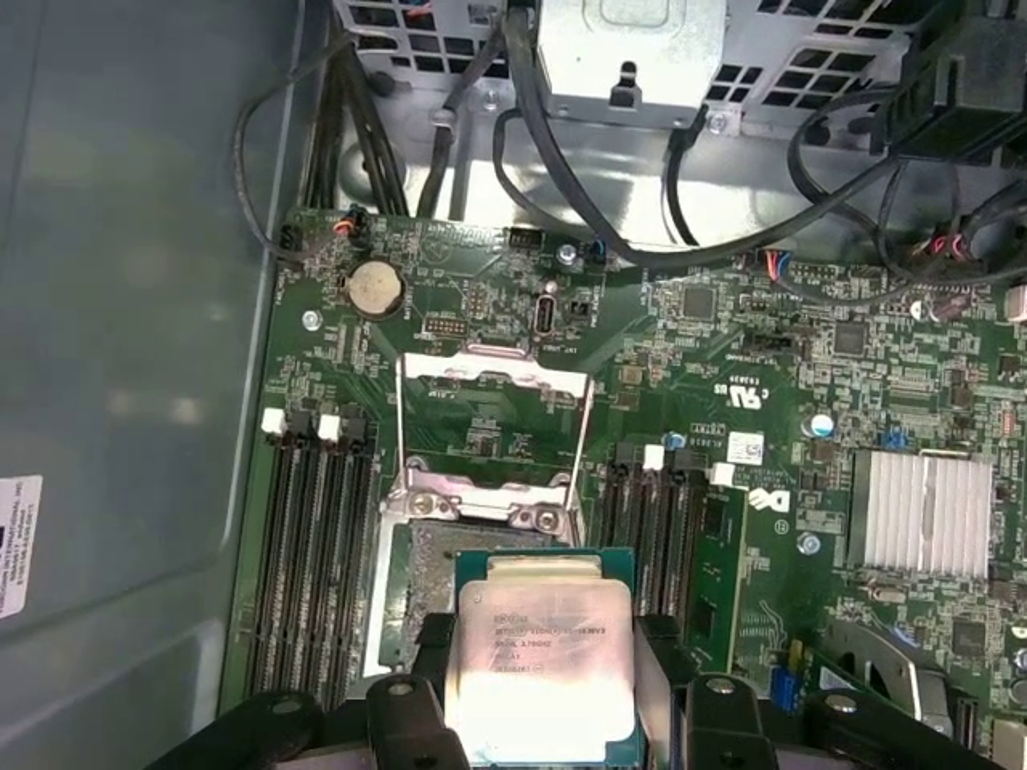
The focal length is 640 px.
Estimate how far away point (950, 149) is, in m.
0.19
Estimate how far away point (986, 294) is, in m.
0.24
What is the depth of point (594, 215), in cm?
20.7
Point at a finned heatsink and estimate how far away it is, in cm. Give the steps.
Location: (917, 510)
Edges: (852, 509), (991, 520)
Size in pixels = sqrt((991 - 852)^2 + (520 - 509)^2) = 139 px
Actual size: about 4.6 cm
Distance = focal length * actual size / size in pixels = 640 * 4.6 / 139 = 21.2 cm
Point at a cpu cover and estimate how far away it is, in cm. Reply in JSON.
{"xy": [495, 363], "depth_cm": 24.0}
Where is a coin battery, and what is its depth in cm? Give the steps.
Location: (373, 289)
Edges: (356, 268), (397, 309)
Size in pixels = sqrt((397 - 356)^2 + (309 - 268)^2) = 58 px
Actual size: about 2.2 cm
Distance = focal length * actual size / size in pixels = 640 * 2.2 / 58 = 24.3 cm
